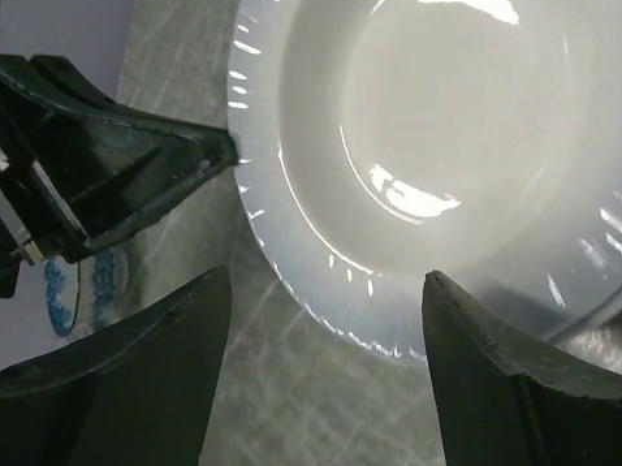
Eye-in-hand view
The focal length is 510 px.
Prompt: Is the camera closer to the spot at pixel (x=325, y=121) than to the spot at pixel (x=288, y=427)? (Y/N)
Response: Y

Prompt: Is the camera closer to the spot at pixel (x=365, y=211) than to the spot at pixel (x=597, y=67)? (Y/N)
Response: N

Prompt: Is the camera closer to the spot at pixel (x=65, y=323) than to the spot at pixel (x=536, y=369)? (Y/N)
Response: N

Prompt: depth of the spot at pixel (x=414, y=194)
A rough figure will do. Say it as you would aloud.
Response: two hundred two millimetres

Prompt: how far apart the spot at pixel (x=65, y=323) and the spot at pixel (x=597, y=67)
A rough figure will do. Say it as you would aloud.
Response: five hundred fifteen millimetres

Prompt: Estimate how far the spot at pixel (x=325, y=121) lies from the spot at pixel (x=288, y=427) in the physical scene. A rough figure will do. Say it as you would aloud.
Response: one hundred ninety-four millimetres

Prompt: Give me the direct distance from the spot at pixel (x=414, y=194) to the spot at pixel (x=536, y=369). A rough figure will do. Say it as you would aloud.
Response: one hundred thirty-one millimetres

